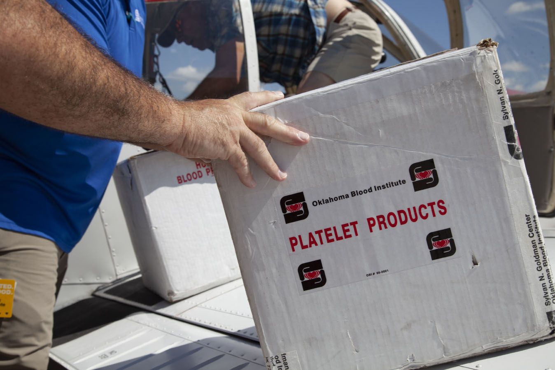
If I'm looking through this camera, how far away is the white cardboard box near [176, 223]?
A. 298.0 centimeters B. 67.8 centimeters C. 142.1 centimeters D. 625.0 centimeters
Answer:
C
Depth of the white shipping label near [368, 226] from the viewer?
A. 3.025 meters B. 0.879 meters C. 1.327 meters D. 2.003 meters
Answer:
B
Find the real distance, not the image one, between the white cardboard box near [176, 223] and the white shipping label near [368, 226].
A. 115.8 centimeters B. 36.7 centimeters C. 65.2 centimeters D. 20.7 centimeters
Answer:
C
